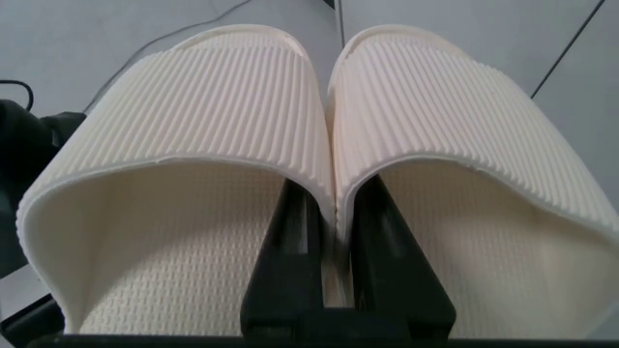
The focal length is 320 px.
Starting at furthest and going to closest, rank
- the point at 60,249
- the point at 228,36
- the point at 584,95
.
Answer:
1. the point at 584,95
2. the point at 228,36
3. the point at 60,249

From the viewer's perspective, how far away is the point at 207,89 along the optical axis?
120 mm

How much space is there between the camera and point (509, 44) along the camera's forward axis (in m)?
0.258

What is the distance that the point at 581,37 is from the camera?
0.211 meters

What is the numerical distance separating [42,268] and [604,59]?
31.9 cm

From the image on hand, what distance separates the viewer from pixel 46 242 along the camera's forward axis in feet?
0.350

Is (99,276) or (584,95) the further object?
(584,95)

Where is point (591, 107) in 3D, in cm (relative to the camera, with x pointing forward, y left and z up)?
(22.9, -20.6, 4.8)

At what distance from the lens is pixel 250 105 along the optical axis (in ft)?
0.364

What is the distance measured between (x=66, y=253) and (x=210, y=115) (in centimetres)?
7.5

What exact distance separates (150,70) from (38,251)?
78 millimetres

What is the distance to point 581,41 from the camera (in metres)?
0.212

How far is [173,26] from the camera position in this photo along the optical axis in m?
1.120

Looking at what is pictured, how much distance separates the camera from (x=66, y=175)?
9.2cm

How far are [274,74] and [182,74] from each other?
3.8 cm

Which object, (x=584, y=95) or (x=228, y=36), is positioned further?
(x=584, y=95)

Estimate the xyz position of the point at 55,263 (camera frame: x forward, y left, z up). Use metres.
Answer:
(0.111, 0.090, -0.032)
